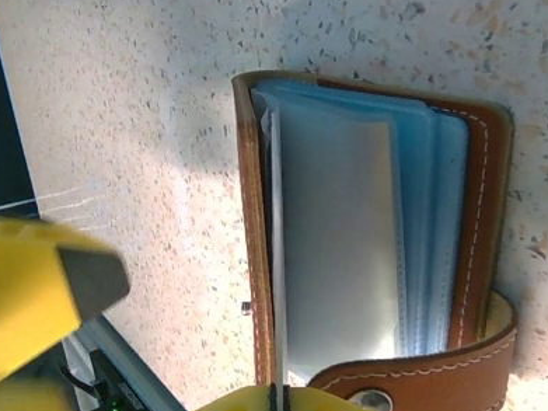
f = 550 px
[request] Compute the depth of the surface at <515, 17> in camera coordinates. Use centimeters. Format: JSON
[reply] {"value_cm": 10.3}
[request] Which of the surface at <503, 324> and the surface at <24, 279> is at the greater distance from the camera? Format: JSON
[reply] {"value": "surface at <24, 279>"}
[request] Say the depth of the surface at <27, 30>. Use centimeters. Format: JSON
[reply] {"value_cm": 43.3}
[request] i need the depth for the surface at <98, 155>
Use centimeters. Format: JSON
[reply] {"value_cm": 35.6}
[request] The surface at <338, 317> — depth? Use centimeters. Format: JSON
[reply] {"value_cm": 12.5}
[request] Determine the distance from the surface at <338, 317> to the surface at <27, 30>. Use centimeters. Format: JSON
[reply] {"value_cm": 40.7}
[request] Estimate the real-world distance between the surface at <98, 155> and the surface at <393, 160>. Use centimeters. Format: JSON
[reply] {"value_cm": 27.8}
